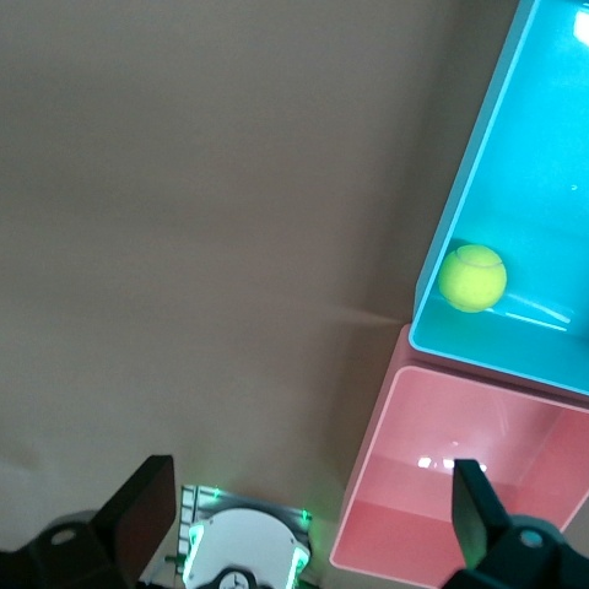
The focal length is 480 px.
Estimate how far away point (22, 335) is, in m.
0.585
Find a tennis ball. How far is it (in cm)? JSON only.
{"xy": [473, 275], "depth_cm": 45.1}
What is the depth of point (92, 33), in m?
0.426
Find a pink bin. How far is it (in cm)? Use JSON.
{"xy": [544, 450], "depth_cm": 58.9}
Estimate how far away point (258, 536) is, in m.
0.670
